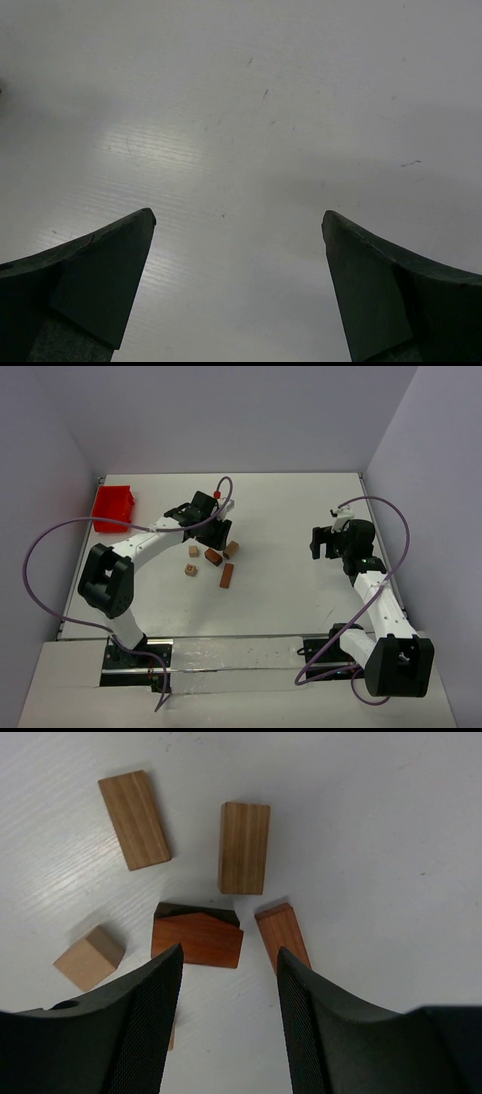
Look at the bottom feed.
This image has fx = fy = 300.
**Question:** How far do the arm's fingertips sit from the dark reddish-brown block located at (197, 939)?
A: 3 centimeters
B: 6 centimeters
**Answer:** B

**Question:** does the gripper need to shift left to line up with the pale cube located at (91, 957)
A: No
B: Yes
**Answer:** B

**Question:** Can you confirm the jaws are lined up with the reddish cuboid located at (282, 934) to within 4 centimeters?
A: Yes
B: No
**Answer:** B

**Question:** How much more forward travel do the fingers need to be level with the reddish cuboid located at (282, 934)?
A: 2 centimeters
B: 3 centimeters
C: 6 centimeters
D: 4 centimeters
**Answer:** C

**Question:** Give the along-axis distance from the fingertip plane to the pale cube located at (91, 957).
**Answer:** 2 centimeters.

